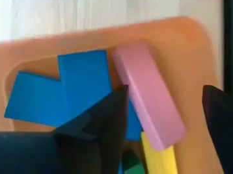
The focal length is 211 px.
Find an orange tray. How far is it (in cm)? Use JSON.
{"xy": [191, 43], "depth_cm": 17.5}
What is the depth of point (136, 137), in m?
0.13
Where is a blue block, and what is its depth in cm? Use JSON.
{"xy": [71, 93], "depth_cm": 11.9}
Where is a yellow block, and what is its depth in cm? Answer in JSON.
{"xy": [159, 158], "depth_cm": 14.3}
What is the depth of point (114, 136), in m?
0.08
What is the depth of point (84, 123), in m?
0.07
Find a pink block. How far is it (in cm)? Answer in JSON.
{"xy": [149, 96], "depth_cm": 13.2}
